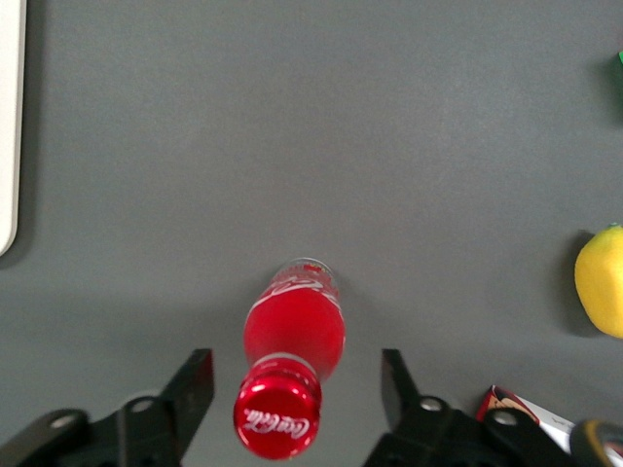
What is the forward (approach-axis) distance from the jaw tips to the bottle at column 293, row 332? Give it in centimetres. Leave out the unit.
1.0
